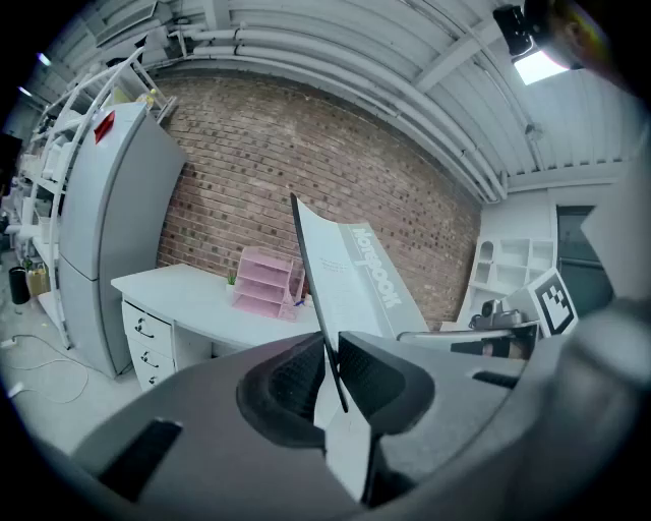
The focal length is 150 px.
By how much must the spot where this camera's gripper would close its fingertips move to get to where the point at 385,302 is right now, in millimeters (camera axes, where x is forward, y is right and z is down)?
(40, 52, -7)

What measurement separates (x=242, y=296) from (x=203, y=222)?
0.607 metres

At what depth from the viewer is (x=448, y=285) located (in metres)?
1.547

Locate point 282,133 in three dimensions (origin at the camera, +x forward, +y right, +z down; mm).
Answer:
(927, -332, -920)

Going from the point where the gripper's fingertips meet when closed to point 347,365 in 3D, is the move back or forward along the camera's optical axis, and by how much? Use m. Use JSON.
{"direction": "back", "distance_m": 0.019}

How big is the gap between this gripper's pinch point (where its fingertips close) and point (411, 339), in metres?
0.065

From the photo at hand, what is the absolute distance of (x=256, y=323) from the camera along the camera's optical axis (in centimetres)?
58.7

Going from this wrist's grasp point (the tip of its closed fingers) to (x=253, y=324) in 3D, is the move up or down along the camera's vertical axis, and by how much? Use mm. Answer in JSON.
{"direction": "down", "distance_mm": 219}

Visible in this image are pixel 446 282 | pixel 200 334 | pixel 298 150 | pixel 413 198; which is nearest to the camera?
pixel 200 334

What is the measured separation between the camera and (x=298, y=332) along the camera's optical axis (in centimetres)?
63.0

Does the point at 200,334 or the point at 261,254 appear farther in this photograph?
the point at 261,254

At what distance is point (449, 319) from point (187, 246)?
2844 millimetres

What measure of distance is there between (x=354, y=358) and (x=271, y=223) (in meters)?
1.032

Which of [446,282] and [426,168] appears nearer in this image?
[426,168]

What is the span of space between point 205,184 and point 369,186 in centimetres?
122.3

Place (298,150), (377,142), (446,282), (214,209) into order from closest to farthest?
(214,209) → (298,150) → (377,142) → (446,282)

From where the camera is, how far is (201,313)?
0.489 m

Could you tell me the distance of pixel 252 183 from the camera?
0.926 m

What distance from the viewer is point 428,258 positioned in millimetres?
1404

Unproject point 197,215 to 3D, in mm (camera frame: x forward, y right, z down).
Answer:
(844, -881, -293)

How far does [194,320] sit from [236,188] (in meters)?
0.847

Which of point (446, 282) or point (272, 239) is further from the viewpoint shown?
point (446, 282)

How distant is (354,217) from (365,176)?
361 millimetres

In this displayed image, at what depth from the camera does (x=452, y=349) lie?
9.1cm

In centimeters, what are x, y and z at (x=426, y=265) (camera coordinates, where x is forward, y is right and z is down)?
(140.4, 101.3, 7.1)

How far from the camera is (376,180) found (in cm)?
116.5

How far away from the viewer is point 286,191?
39.11 inches
